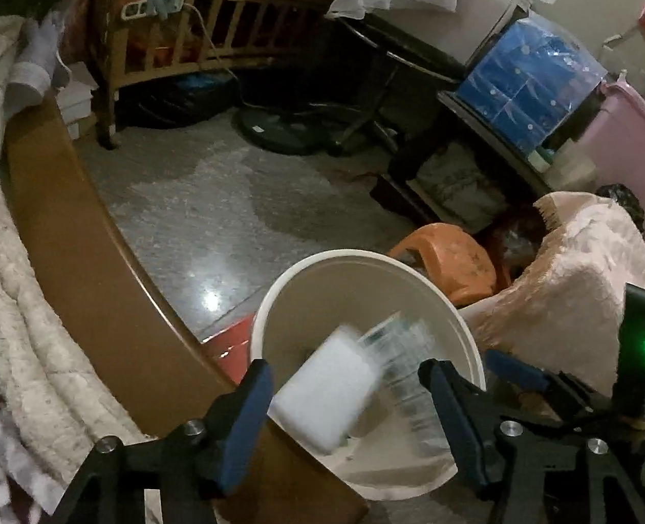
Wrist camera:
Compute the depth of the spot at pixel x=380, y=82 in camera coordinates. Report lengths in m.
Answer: The depth is 1.09 m.
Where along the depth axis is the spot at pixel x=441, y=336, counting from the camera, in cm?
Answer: It's about 37 cm away.
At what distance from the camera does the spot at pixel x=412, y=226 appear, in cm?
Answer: Approximately 104 cm.
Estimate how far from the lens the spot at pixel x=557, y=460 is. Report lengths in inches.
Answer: The camera is 2 in from the spot at pixel x=557, y=460.
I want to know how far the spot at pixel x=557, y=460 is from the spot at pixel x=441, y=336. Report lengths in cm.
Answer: roughly 33 cm
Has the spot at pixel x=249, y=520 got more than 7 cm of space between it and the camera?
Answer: Yes
